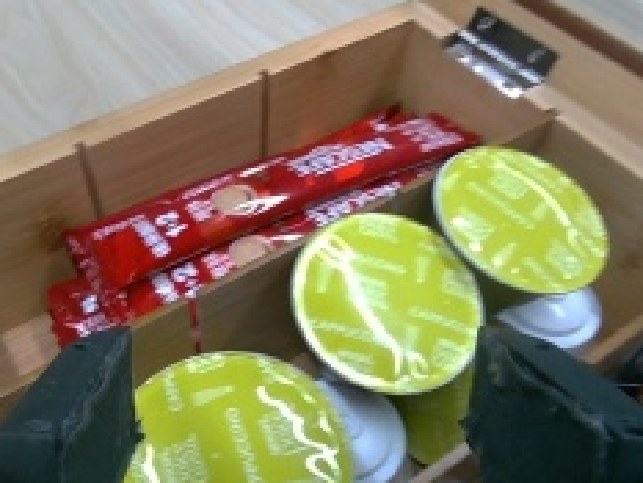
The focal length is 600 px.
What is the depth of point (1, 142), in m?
0.30
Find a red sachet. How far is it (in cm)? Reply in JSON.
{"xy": [128, 247], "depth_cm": 19.0}
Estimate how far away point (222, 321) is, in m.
0.17
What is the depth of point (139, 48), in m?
0.34
